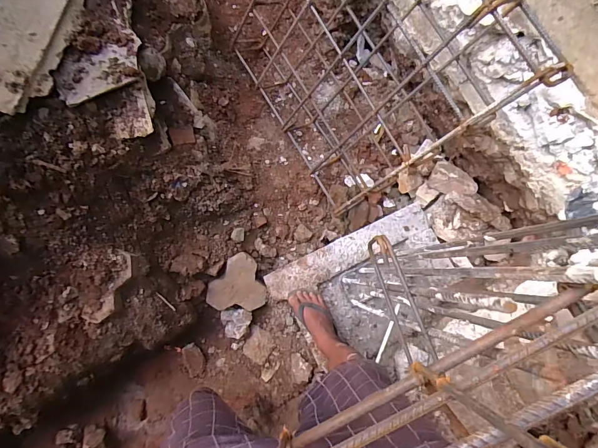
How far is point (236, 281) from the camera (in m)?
1.151
